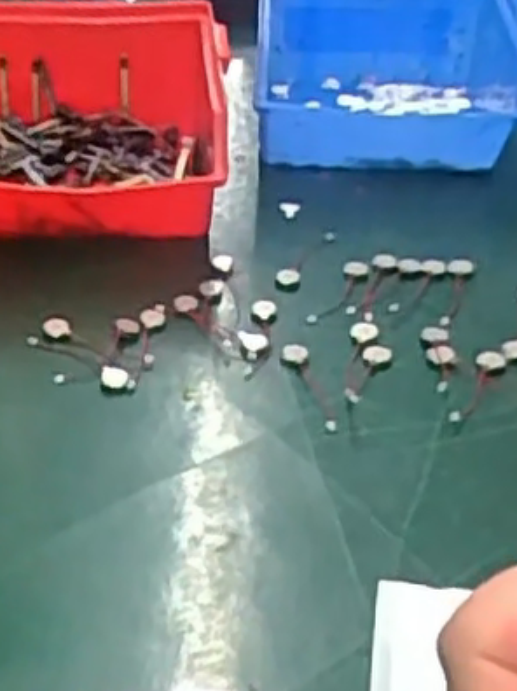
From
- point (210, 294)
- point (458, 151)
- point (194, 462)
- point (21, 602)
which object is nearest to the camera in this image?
point (21, 602)

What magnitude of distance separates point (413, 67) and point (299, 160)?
111 mm

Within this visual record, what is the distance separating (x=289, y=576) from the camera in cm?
30.9

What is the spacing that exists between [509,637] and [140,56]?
37.1cm

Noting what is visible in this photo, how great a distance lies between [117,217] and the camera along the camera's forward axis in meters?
0.437

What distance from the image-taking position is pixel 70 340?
0.394m

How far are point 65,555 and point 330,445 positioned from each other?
9.8cm

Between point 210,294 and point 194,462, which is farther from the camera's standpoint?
point 210,294

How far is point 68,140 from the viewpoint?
19.82 inches

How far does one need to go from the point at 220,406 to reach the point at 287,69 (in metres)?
0.276

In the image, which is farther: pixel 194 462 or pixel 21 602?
pixel 194 462

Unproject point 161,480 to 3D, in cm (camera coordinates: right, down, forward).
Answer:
(-3.1, 4.3, 34.1)

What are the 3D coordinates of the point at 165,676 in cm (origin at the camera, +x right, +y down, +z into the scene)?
(-2.5, 8.7, 27.7)

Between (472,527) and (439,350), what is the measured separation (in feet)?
0.282

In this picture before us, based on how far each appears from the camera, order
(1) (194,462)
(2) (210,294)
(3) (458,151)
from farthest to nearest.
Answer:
(3) (458,151), (2) (210,294), (1) (194,462)

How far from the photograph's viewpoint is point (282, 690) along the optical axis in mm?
277

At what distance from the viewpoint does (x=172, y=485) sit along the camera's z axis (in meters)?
0.338

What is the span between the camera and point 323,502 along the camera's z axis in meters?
0.334

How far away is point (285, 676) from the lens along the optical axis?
0.281m

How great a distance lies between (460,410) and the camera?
37.6 cm

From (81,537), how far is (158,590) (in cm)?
3.2

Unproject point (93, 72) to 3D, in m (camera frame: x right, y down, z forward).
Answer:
(-0.079, -0.129, 0.514)

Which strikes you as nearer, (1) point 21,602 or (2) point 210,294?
(1) point 21,602
